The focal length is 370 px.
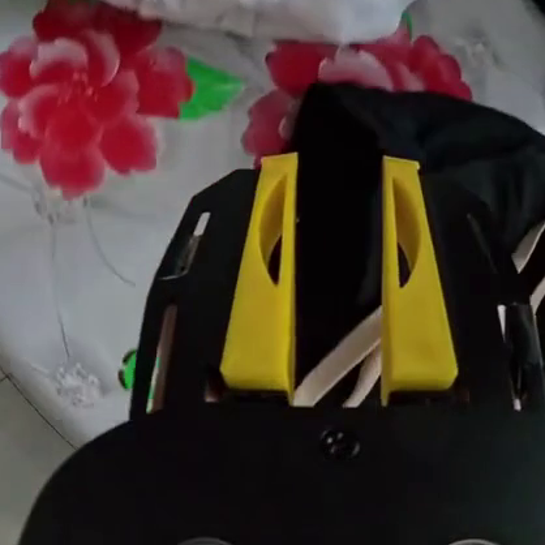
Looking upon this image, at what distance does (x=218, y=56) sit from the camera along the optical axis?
25.2cm

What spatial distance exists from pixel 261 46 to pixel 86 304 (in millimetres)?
239

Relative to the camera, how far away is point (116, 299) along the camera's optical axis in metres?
0.265

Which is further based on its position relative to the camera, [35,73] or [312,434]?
[35,73]

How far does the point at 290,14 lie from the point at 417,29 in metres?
0.179

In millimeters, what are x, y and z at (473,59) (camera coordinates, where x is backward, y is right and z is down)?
(-300, 212, -218)

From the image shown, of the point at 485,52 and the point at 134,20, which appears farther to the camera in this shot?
the point at 485,52

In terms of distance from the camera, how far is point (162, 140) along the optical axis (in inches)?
10.08

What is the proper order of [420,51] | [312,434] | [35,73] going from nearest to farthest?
[312,434], [35,73], [420,51]

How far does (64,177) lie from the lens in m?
0.242

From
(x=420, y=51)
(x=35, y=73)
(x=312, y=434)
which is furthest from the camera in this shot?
(x=420, y=51)

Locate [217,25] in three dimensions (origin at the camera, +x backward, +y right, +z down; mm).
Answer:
(-238, -51, -183)

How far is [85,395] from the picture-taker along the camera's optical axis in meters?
0.270

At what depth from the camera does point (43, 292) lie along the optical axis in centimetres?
25.1

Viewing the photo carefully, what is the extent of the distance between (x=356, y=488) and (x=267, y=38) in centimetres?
29.9

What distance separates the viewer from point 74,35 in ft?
0.736

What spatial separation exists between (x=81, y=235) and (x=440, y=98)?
12.72 inches

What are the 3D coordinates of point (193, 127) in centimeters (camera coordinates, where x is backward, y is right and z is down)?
(-25.9, -6.2, -10.4)

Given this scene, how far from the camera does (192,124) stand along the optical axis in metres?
0.259

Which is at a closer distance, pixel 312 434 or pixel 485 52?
pixel 312 434

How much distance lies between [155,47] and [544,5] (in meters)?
0.491

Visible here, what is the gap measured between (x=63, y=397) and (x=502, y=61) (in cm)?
54.0

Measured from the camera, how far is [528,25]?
12.25 inches
